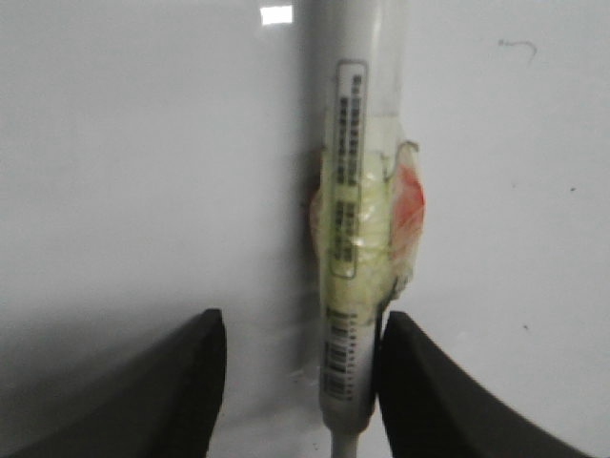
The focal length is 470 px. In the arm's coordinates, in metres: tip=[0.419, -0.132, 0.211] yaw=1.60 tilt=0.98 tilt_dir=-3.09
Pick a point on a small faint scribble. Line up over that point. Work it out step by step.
Small faint scribble: pixel (524, 43)
Spot straight below the gripper: (304, 368)
Error right in the picture ≈ 0.054 m
Error up in the picture ≈ 0.059 m
Picture right, in the arm's axes = (cos(yaw), sin(yaw)) = (cos(1.60), sin(1.60)) = (-0.029, 1.000)
Picture up, in the arm's axes = (-sin(yaw), cos(yaw)) = (-1.000, -0.029)
Move = error right × picture right + error up × picture up = 0.054 × (-0.029, 1.000) + 0.059 × (-1.000, -0.029) = (-0.061, 0.052) m
Target = tip + move = (0.419, -0.132) + (-0.061, 0.052) = (0.358, -0.080) m
Length of the move = √((-0.061)² + 0.052²) = 0.080 m
Lined up already (within 0.02 m)? 0.080 ≥ 0.02, so no
